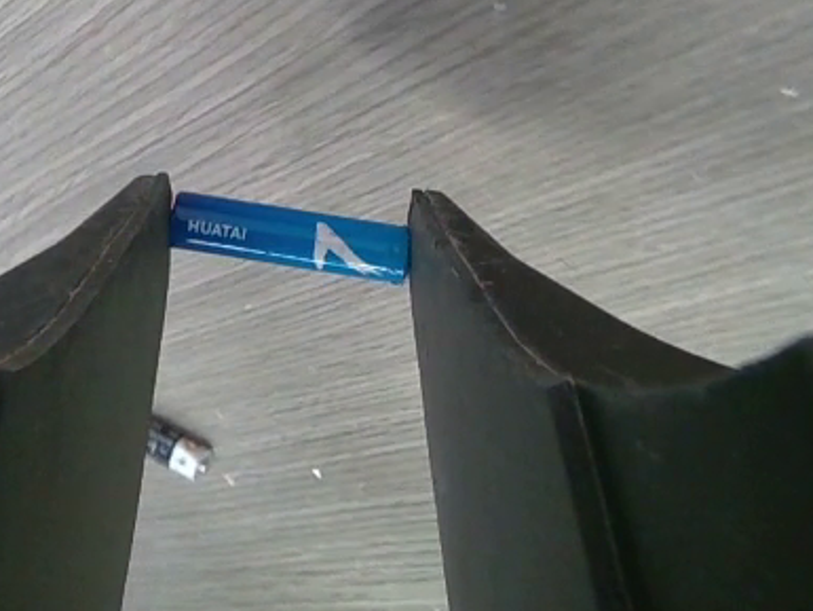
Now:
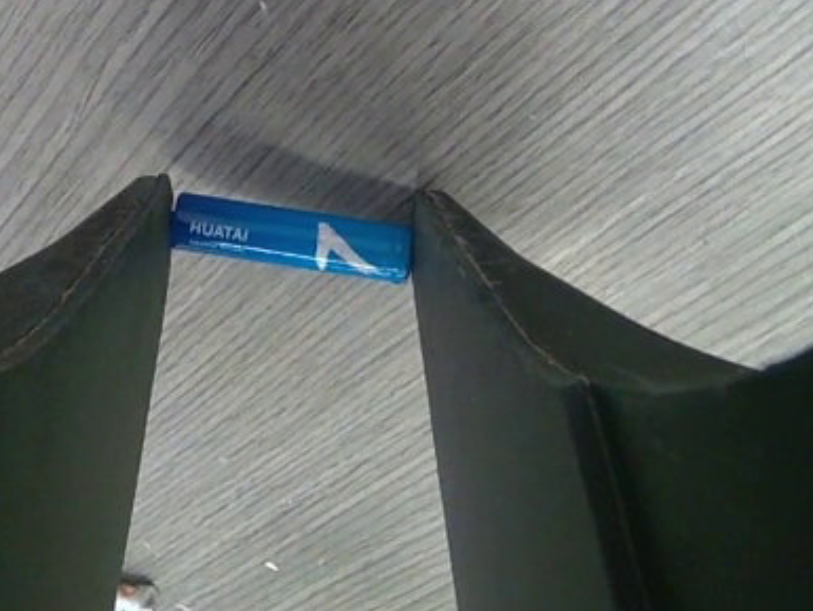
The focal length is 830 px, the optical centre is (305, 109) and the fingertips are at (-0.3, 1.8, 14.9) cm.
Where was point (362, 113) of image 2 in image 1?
[547, 123]
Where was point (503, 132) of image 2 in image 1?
[664, 181]
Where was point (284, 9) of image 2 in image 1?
[515, 16]
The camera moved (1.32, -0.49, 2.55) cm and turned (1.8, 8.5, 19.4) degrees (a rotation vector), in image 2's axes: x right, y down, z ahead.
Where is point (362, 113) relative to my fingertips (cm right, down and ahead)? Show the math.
In image 1: (547, 123)
Lens distortion: small
Corrected for the turn = (547, 123) rotated by (-1.8, -8.5, -19.4) degrees = (416, 89)
Shift in x = 416 - 362 = 54 px
Pixels from centre = 416 - 305 = 111 px
Depth = (focal length · move right - pixels from centre · move ahead) / shift = (830 · 1.32 - 111 · 2.55) / 54 = (1095.6 - 283.05) / 54 = 812.55 / 54 = 15.0 cm
Right of the camera = (x - centre x) · depth / focal length = (362 - 305) · 15.0 / 830 = 1.0 cm
Down from the camera = (y - centre y) · depth / focal length = (113 - 109) · 15.0 / 830 = 0.1 cm
Offset = (right, down, depth) - fingertips = (1.0, 0.1, 15.0) - (-0.3, 1.8, 14.9) = (1.3, -1.7, 0.1) cm
Between the fingers? maybe
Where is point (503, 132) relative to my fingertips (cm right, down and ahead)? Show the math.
In image 1: (664, 181)
Lens distortion: small, but the parallax is too slight for a reliable depth
Estimated depth ≈ 14.2 cm
Right of the camera = (x - centre x) · depth / focal length = (503 - 305) · 14.2 / 830 = 3.4 cm
Down from the camera = (y - centre y) · depth / focal length = (132 - 109) · 14.2 / 830 = 0.4 cm
Offset = (right, down, depth) - fingertips = (3.4, 0.4, 14.2) - (-0.3, 1.8, 14.9) = (3.7, -1.4, -0.7) cm
Between the fingers? maybe
